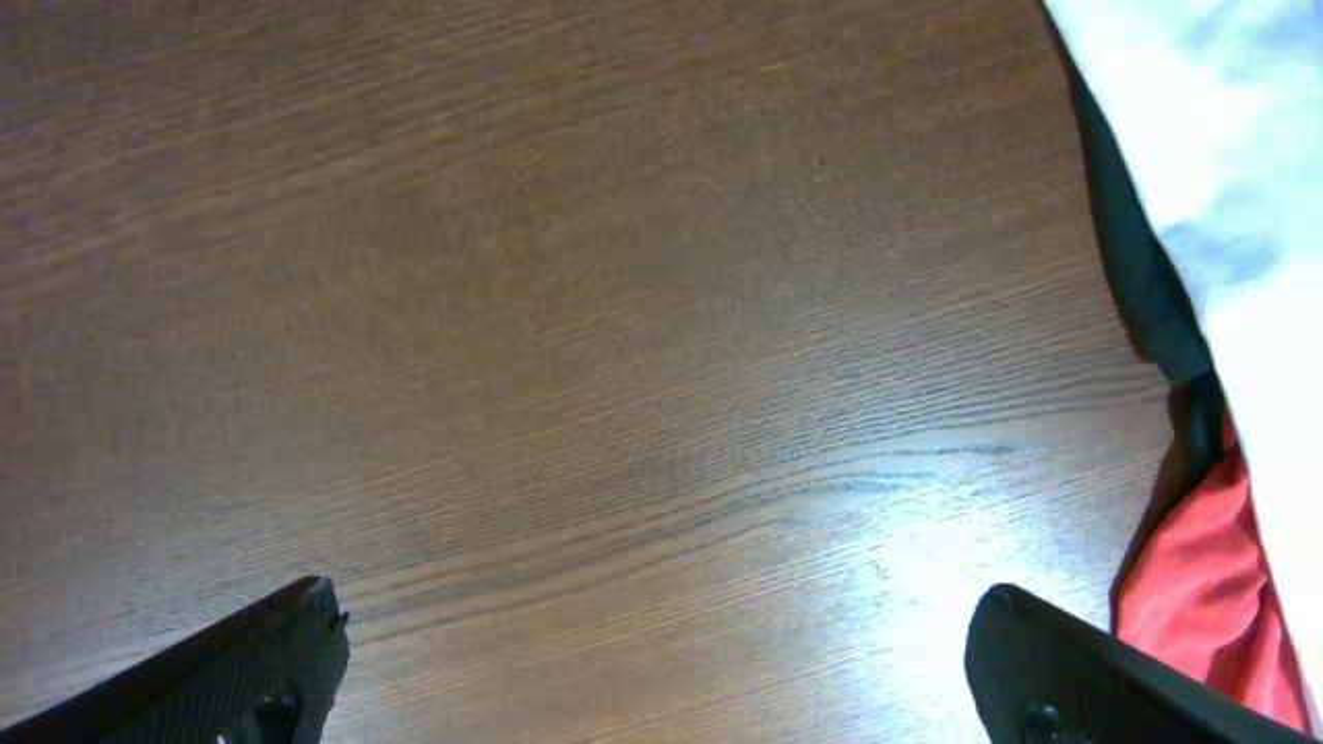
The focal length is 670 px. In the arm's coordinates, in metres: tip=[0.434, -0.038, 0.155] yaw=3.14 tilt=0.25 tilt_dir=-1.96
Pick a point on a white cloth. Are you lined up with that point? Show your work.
White cloth: at (1202, 69)
Spot straight below the gripper: (616, 375)
Error right in the image ≈ 0.196 m
Error up in the image ≈ 0.108 m
Image right, in the arm's axes = (cos(yaw), sin(yaw)) = (cos(3.14), sin(3.14)) = (-1.000, 0.002)
Image up, in the arm's axes = (-sin(yaw), cos(yaw)) = (-0.002, -1.000)
Move = error right × image right + error up × image up = 0.196 × (-1.000, 0.002) + 0.108 × (-0.002, -1.000) = (-0.196, -0.108) m
New position = tip + move = (0.434, -0.038) + (-0.196, -0.108) = (0.238, -0.146) m
Distance to move = √((-0.196)² + (-0.108)²) = 0.224 m
Lined up (within 0.02 m)? 0.224 ≥ 0.02, so no
